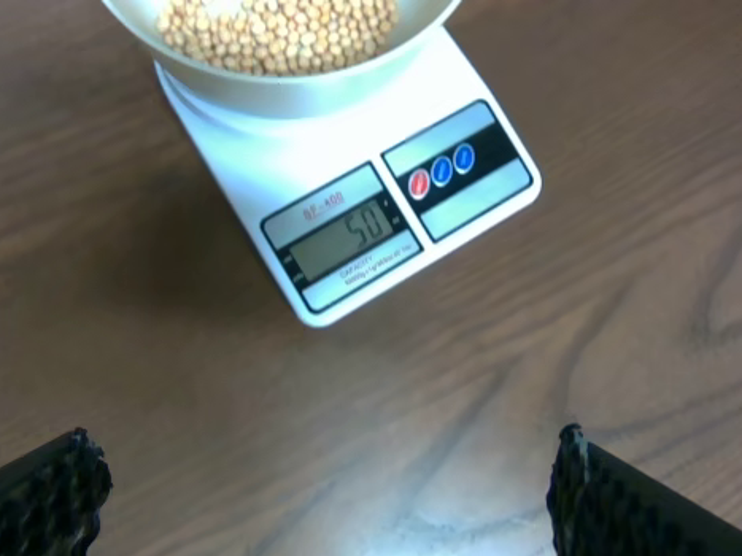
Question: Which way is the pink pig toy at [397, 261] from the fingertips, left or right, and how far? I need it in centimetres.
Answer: No pink pig toy visible

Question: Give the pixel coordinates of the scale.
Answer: [361, 207]

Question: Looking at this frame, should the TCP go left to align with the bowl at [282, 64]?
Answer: Yes

